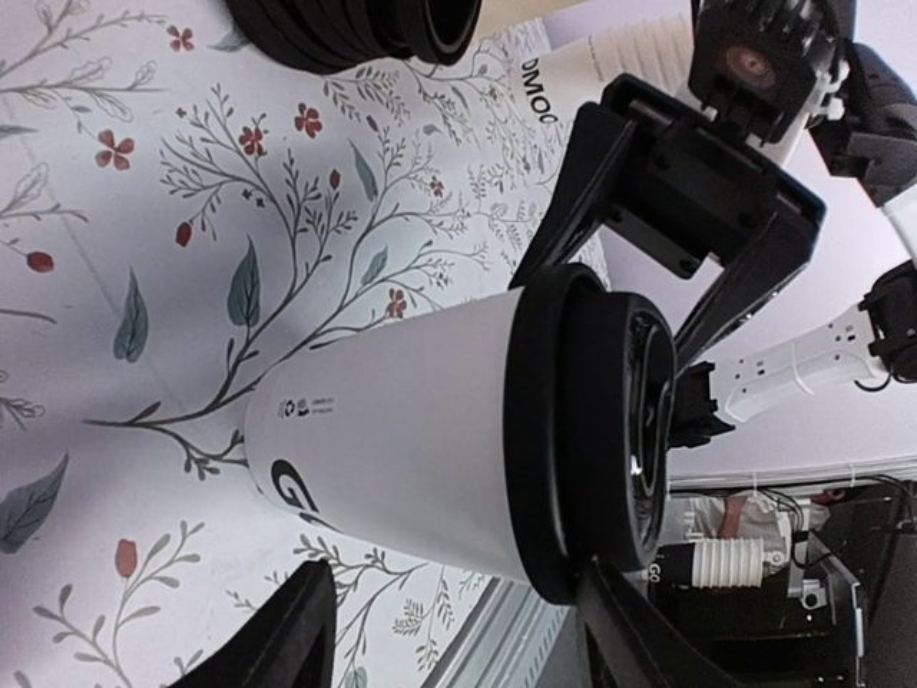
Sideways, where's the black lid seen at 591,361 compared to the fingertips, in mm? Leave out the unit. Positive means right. 26
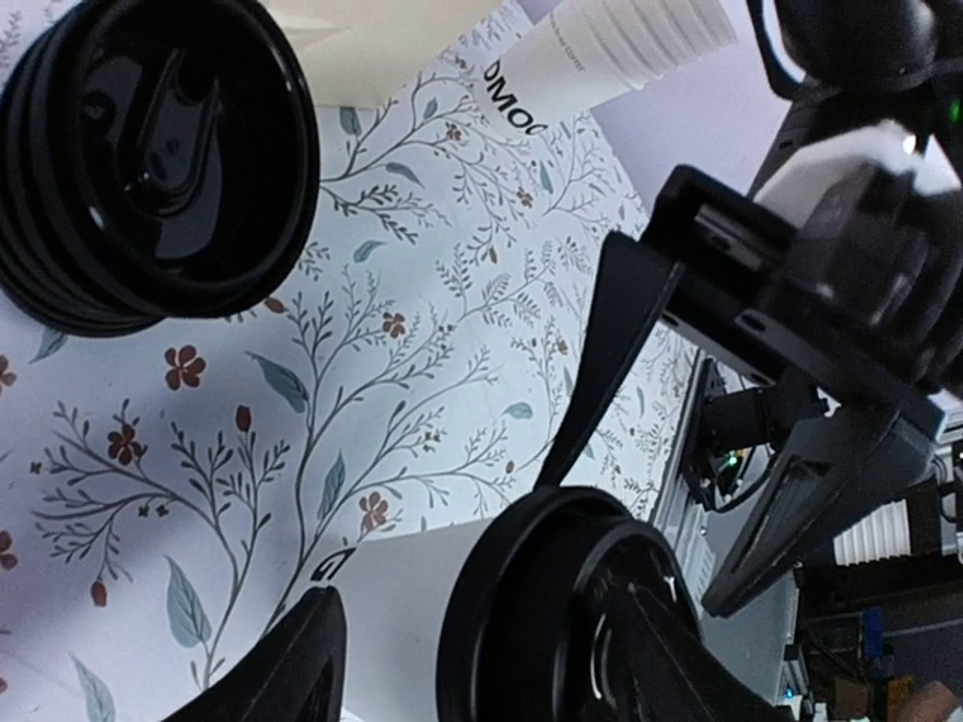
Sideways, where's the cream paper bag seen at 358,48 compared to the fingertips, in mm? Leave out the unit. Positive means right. -57
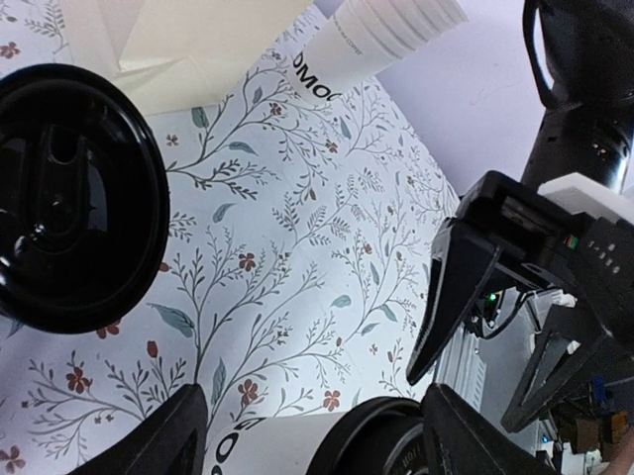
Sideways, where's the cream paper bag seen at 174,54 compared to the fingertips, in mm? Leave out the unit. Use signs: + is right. -82
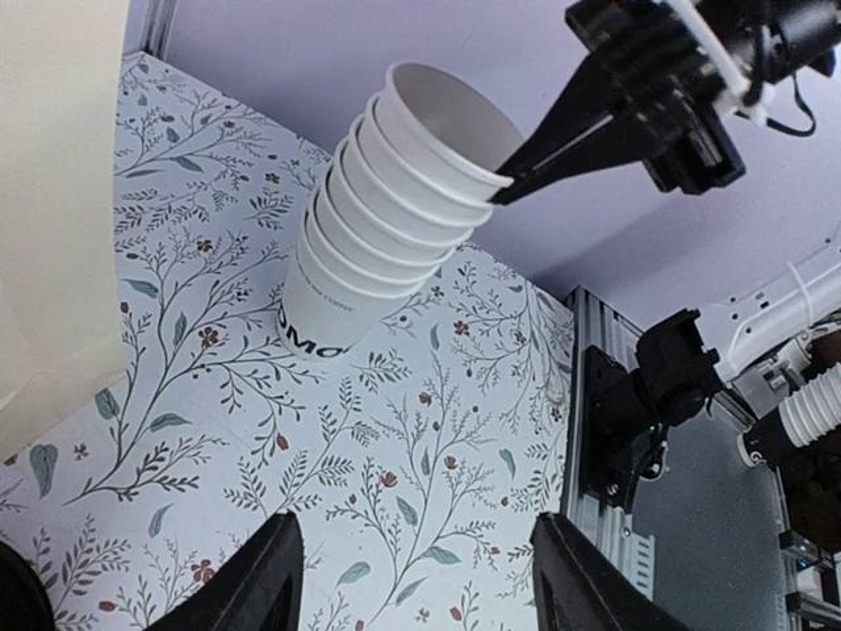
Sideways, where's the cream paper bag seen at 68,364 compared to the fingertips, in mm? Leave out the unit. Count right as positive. -188
